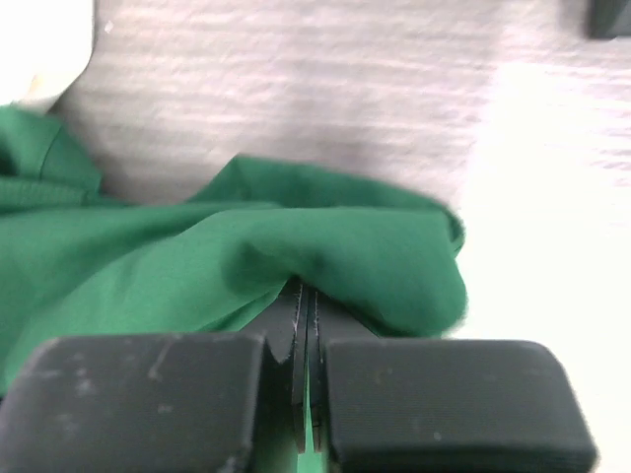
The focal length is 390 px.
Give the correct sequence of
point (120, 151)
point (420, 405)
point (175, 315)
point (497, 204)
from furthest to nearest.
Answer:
point (120, 151) > point (497, 204) > point (175, 315) > point (420, 405)

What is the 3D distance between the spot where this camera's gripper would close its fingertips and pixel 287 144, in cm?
7.0

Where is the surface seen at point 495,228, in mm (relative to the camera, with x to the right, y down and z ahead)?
(82, -4, 177)

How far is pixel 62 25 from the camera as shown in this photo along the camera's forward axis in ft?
0.582

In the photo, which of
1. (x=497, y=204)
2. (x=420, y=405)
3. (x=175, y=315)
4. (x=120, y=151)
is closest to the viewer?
(x=420, y=405)

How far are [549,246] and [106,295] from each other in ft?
0.638

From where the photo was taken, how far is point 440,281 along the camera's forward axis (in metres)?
0.129

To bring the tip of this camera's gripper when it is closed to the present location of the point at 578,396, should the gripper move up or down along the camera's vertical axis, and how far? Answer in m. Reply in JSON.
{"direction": "down", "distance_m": 0.063}

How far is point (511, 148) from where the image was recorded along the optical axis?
0.549 feet

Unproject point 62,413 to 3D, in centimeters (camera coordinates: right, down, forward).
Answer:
(-2.1, 1.4, 3.1)

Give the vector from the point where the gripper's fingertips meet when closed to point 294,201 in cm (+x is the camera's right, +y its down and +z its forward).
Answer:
(-0.8, -3.4, 2.7)

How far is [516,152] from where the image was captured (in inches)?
6.59

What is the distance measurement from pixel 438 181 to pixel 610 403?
143 millimetres

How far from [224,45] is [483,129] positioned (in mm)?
122

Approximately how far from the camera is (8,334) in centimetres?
17.4

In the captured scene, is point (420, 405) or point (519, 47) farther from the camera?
point (519, 47)

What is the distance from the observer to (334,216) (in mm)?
136

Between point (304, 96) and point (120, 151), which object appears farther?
point (120, 151)

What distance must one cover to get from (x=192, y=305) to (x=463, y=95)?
142mm

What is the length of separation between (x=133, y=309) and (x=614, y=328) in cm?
21.6

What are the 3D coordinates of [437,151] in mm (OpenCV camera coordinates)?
(54, -38, 172)

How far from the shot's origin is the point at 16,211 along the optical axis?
167 mm

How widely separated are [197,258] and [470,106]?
13.0 cm

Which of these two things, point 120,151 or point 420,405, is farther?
point 120,151

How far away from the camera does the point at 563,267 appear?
17.7cm

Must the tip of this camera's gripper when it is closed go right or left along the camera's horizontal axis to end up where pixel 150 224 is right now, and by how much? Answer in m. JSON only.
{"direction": "left", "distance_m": 0.065}

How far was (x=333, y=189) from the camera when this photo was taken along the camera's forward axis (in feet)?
0.571
